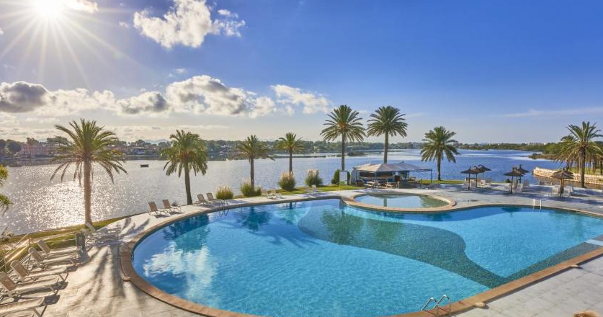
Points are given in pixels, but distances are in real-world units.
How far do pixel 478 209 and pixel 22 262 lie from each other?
84.0ft

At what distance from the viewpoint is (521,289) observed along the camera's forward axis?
8941 mm

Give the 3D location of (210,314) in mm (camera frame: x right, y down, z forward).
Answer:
(-2357, 4019, 7569)

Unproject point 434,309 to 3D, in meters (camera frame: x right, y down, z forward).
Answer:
(3.43, 3.89, 7.69)

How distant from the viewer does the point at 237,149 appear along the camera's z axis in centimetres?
3290

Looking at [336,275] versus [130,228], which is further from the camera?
[130,228]

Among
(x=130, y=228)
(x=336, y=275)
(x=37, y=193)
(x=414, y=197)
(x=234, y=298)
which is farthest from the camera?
(x=37, y=193)

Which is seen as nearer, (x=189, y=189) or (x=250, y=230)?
(x=250, y=230)

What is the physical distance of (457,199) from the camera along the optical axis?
2356cm

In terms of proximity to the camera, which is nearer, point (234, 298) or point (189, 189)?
point (234, 298)

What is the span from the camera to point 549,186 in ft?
97.6

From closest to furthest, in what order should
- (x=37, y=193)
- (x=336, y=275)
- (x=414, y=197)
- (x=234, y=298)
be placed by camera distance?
(x=234, y=298) < (x=336, y=275) < (x=414, y=197) < (x=37, y=193)

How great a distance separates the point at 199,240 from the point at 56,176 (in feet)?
234

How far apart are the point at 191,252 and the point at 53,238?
22.7ft

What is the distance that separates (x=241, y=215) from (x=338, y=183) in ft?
51.7

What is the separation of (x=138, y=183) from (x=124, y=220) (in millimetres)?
36079

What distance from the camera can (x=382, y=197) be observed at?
85.5ft

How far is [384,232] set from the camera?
16.6 metres

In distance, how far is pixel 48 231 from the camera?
1605 cm

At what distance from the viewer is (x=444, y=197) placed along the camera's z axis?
79.5 feet

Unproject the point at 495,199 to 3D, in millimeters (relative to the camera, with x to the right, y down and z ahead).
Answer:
(15325, 3289, 23602)

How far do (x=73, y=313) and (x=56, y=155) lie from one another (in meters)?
14.7

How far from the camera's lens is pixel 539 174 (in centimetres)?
5403
